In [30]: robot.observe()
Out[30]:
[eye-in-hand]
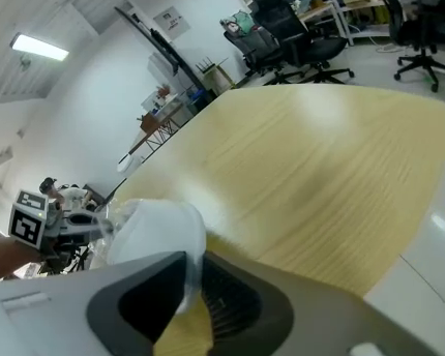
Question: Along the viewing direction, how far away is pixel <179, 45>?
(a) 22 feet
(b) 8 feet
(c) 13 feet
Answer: (b) 8 feet

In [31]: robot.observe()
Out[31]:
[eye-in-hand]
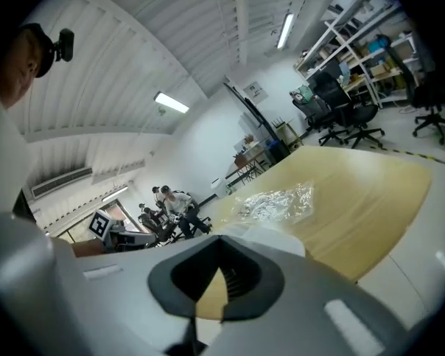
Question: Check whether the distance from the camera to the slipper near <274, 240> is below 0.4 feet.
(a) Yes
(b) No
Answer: (b) No

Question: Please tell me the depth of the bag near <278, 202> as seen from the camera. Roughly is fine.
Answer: 1 foot

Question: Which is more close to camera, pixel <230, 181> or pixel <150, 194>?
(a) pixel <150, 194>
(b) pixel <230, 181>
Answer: (b) pixel <230, 181>

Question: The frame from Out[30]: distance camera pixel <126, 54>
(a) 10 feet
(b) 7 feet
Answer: (b) 7 feet

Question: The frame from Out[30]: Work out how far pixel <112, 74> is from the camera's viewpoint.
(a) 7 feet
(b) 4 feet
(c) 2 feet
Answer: (a) 7 feet

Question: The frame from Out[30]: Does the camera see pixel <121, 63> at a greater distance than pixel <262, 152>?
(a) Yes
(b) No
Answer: (a) Yes

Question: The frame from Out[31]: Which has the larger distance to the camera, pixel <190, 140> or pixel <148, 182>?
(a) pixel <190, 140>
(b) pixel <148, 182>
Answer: (b) pixel <148, 182>

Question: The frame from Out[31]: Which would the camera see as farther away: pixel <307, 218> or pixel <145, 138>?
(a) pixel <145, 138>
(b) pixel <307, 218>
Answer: (a) pixel <145, 138>

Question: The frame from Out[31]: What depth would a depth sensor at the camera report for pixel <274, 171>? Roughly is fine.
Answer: 2 feet

